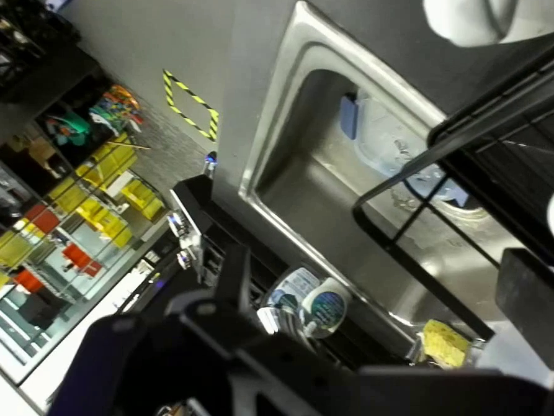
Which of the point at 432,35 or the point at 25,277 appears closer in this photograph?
the point at 432,35

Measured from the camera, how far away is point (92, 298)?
567.0 centimetres

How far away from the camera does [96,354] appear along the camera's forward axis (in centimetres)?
9.6

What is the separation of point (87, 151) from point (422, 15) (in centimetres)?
430.7

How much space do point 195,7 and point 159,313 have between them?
1.49 metres

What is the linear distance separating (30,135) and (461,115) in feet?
13.27

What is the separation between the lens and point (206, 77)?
2587 millimetres

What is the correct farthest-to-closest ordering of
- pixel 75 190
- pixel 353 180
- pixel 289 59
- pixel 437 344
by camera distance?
pixel 75 190 → pixel 353 180 → pixel 437 344 → pixel 289 59

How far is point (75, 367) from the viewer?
9.3 cm

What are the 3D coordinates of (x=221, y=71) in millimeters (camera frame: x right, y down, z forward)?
(-290, -721, 2416)

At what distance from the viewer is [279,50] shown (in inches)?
17.94

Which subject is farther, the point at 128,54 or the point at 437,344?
the point at 128,54

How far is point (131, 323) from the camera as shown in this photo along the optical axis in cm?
10.6

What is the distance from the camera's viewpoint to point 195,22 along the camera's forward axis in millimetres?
2217

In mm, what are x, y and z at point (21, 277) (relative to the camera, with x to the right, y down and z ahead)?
(-2982, 810, 5410)

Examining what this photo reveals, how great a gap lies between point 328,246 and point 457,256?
0.742 feet

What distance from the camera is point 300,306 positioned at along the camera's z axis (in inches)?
34.04

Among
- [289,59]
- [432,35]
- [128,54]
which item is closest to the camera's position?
[432,35]

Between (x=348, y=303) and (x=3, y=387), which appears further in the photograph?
(x=3, y=387)

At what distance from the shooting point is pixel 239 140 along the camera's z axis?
692mm

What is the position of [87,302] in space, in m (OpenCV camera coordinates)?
(-2.330, 1.158, 5.662)

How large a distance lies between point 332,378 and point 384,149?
61.3cm

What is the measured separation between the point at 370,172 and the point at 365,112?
136 mm
